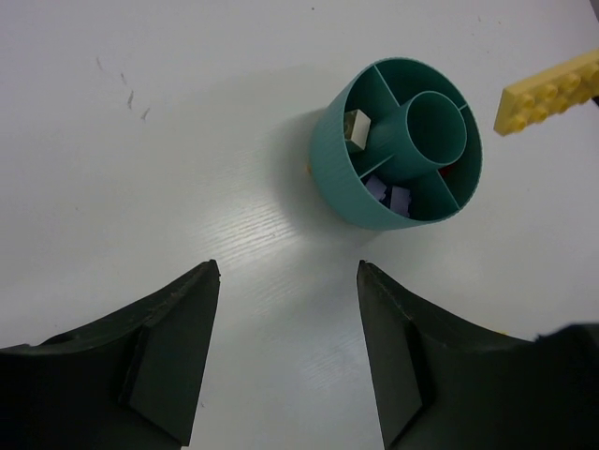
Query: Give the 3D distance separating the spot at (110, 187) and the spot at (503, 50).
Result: 21.2 inches
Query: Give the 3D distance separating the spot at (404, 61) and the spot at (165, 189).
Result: 9.6 inches
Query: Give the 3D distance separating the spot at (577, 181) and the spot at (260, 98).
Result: 18.9 inches
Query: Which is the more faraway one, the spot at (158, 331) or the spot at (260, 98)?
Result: The spot at (260, 98)
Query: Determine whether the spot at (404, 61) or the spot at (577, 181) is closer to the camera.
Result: The spot at (404, 61)
